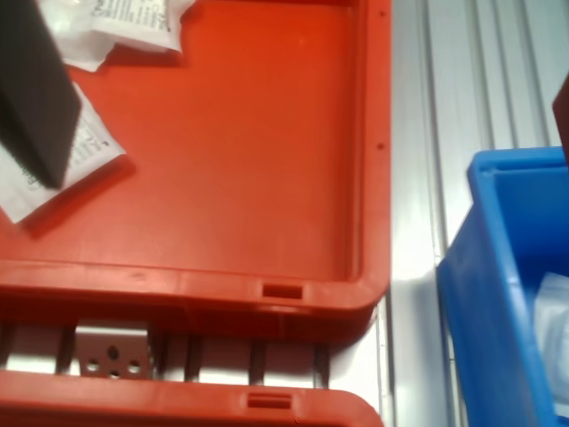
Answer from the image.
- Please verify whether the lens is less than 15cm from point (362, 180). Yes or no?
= no
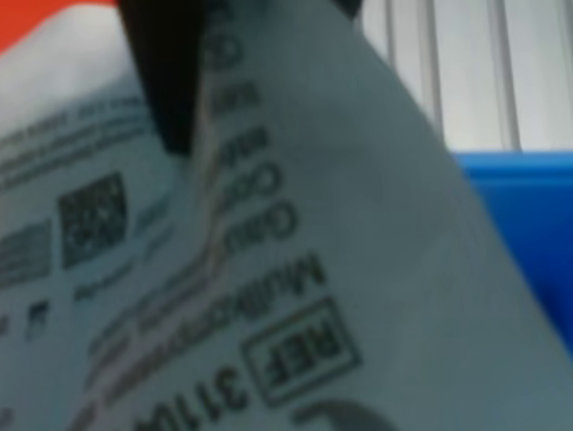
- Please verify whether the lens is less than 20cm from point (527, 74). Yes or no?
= no
